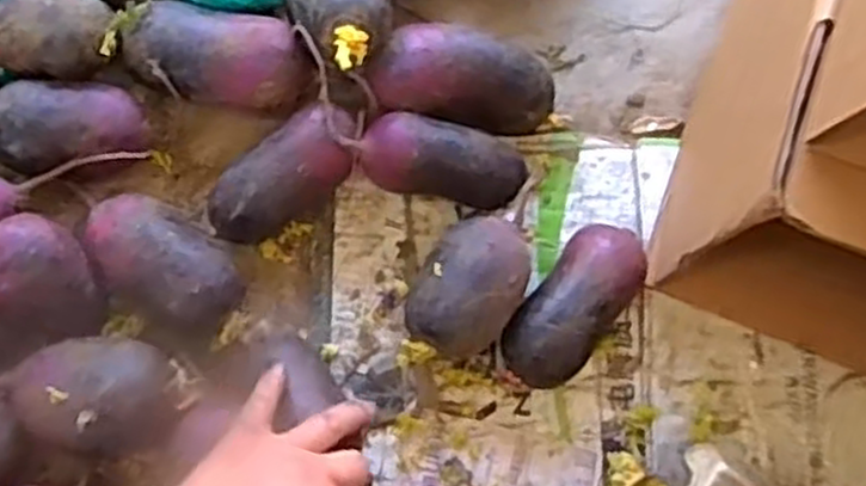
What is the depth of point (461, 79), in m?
0.591
